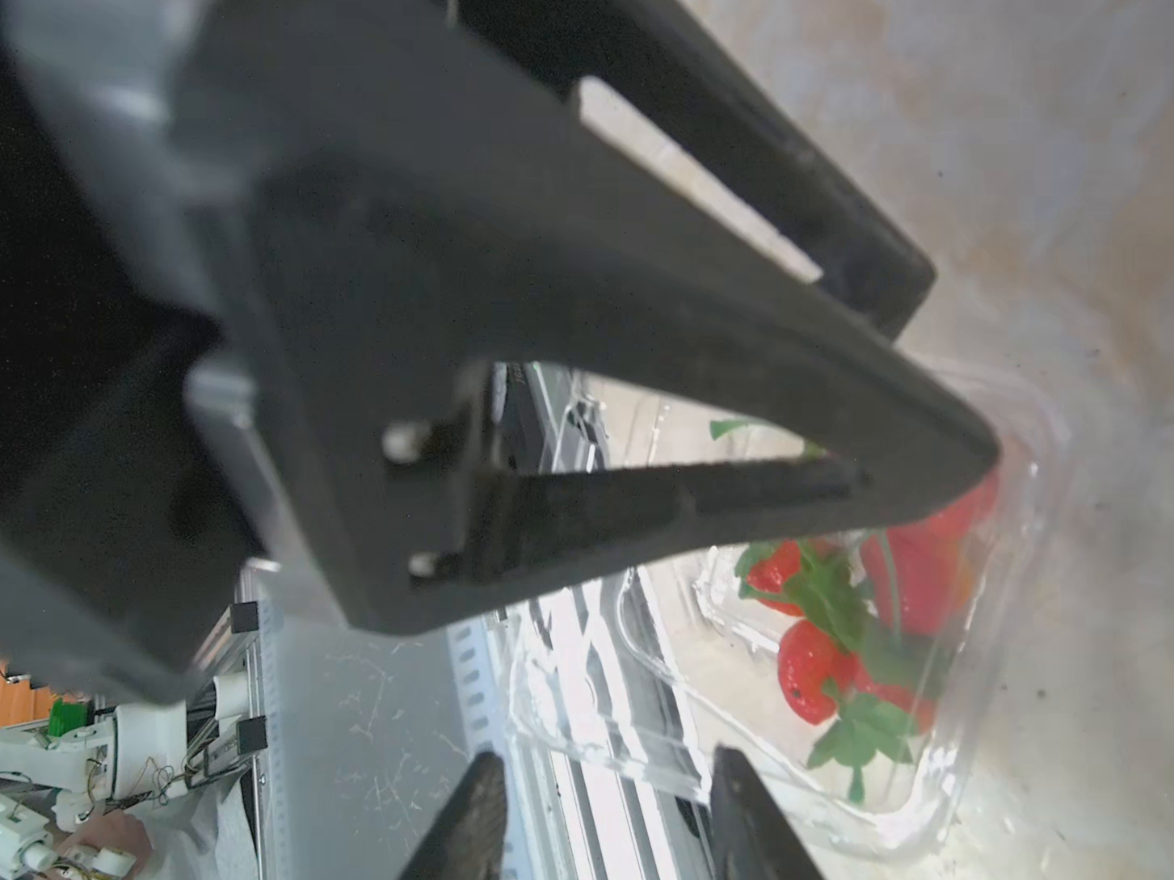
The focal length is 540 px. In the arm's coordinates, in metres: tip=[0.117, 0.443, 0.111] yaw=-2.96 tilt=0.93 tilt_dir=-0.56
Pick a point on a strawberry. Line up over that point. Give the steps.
Strawberry: at (811, 662)
Spot straight below the gripper: (819, 659)
Gap right in the picture ≈ -0.002 m
Gap up in the picture ≈ -0.001 m
Picture right, in the arm's axes = (cos(yaw), sin(yaw)) = (cos(-2.96), sin(-2.96)) = (-0.984, -0.181)
Picture up, in the arm's axes = (-sin(yaw), cos(yaw)) = (0.181, -0.984)
Move = gap right * picture right + gap up * picture up = -0.002 * (-0.984, -0.181) + (-0.001) * (0.181, -0.984) = (0.002, 0.001) m
Goal = tip + move = (0.117, 0.443) + (0.002, 0.001) = (0.119, 0.444) m
Distance to move = sqrt(0.002^2 + 0.001^2) = 0.002 m
Lined up before the move (within 0.02 m)? 0.002 < 0.02, so yes
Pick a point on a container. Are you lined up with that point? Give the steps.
Container: at (645, 655)
Spot straight below the gripper: (819, 659)
Gap right in the picture ≈ -0.074 m
Gap up in the picture ≈ -0.013 m
Picture right, in the arm's axes = (cos(yaw), sin(yaw)) = (cos(-2.96), sin(-2.96)) = (-0.984, -0.181)
Picture up, in the arm's axes = (-sin(yaw), cos(yaw)) = (0.181, -0.984)
Move = gap right * picture right + gap up * picture up = -0.074 * (-0.984, -0.181) + (-0.013) * (0.181, -0.984) = (0.070, 0.026) m
Goal = tip + move = (0.117, 0.443) + (0.070, 0.026) = (0.187, 0.469) m
Distance to move = sqrt(0.070^2 + 0.026^2) = 0.075 m
Lined up (within 0.02 m)? 0.075 >= 0.02, so no
